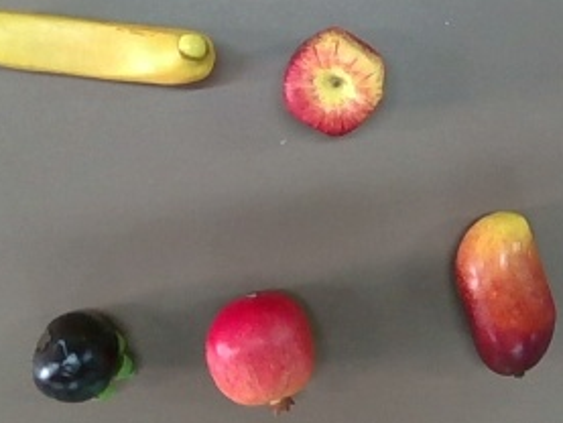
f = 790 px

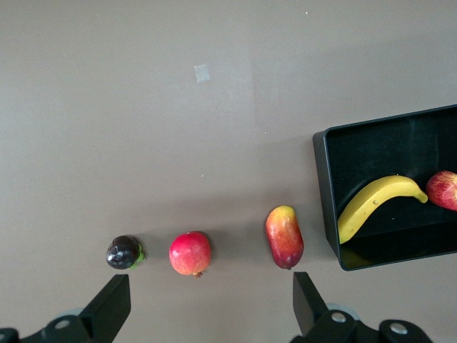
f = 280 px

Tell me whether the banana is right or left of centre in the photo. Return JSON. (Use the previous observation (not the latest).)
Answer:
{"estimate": "left"}
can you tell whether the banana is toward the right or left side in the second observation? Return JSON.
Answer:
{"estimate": "right"}
